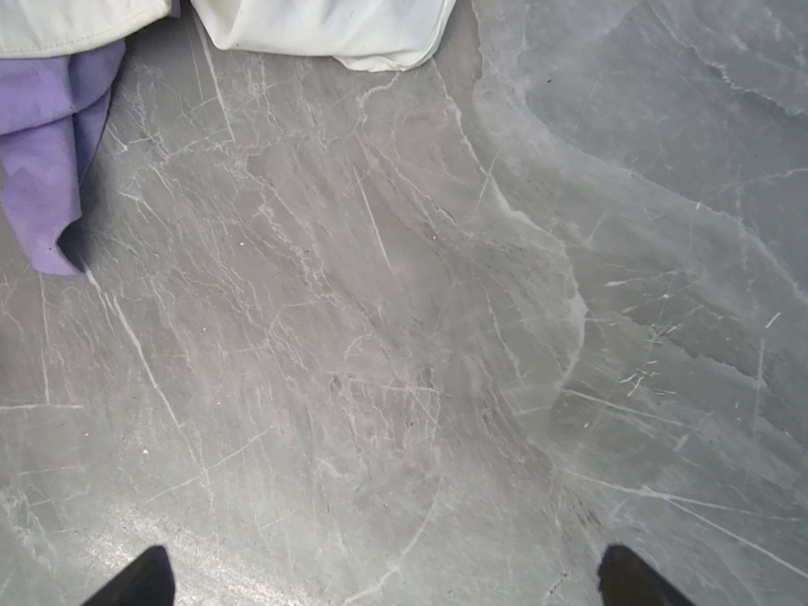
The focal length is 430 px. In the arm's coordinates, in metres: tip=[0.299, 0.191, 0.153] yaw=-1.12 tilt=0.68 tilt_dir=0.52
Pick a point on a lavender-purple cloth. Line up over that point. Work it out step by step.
Lavender-purple cloth: at (30, 102)
Where the gripper would land: (397, 479)
Error right in the image ≈ -0.211 m
Error up in the image ≈ 0.202 m
Image right, in the arm's axes = (cos(yaw), sin(yaw)) = (cos(-1.12), sin(-1.12)) = (0.436, -0.900)
Image up, in the arm's axes = (-sin(yaw), cos(yaw)) = (0.900, 0.436)
Move = error right × image right + error up × image up = -0.211 × (0.436, -0.900) + 0.202 × (0.900, 0.436) = (0.090, 0.278) m
New position = tip + move = (0.299, 0.191) + (0.090, 0.278) = (0.389, 0.469) m
Distance to move = √(0.090² + 0.278²) = 0.292 m
Lined up already (within 0.02 m)? 0.292 ≥ 0.02, so no
